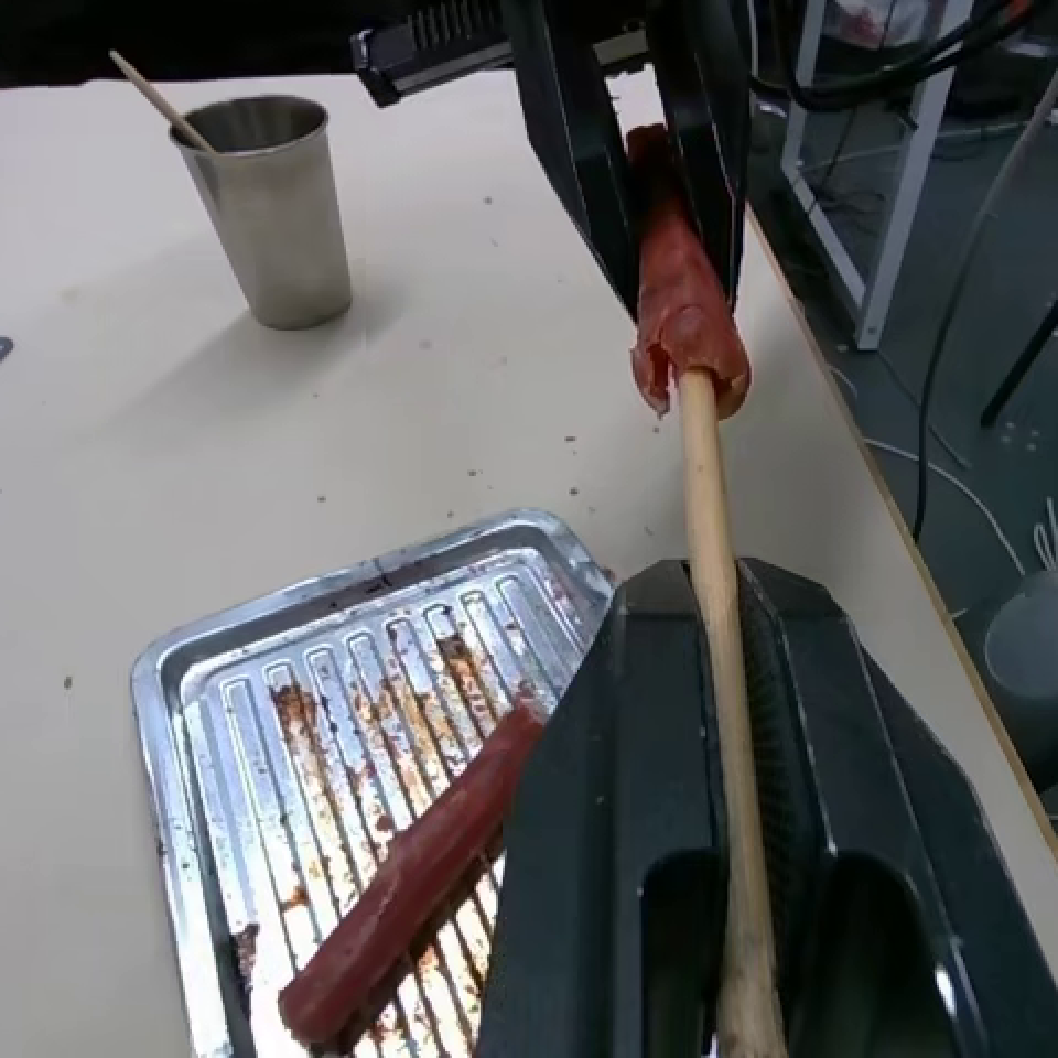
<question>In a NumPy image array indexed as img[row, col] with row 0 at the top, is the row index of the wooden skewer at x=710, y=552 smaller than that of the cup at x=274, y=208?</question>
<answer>no</answer>
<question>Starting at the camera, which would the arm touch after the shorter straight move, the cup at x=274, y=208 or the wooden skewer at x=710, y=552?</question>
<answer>the wooden skewer</answer>
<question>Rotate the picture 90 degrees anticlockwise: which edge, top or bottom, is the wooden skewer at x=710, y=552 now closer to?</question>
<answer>top</answer>
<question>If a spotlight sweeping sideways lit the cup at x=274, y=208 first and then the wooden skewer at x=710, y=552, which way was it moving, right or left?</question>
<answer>right</answer>
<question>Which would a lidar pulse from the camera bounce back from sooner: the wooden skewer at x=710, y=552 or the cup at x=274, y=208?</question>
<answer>the wooden skewer</answer>
